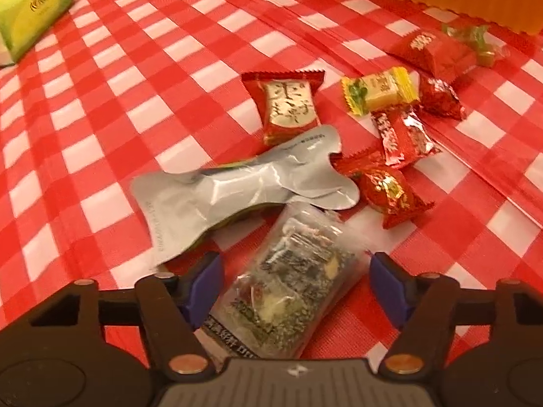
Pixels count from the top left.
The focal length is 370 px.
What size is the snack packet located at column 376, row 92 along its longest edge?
2 inches
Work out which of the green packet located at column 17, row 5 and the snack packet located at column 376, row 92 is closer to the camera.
The snack packet
